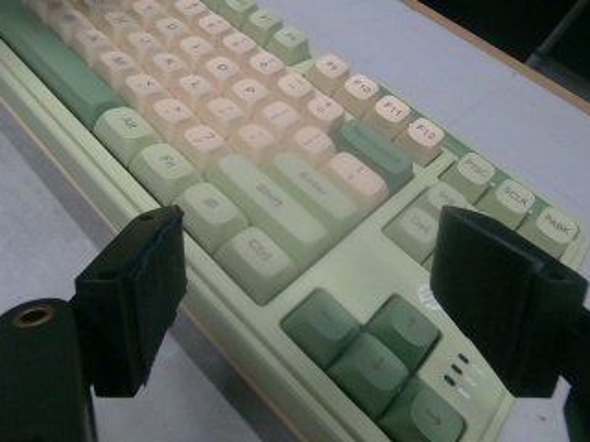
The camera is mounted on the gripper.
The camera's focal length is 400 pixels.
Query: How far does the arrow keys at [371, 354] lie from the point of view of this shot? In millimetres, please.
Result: Close to 115 mm.
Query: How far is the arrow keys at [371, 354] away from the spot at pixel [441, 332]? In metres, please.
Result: About 0.032 m.
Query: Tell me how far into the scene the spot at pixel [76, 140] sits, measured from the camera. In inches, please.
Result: Around 5.7 in.
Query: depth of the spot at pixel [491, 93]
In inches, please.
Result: About 12.9 in from the camera.
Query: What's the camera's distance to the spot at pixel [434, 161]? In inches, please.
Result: Close to 7.3 in.
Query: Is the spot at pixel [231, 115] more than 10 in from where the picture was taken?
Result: no
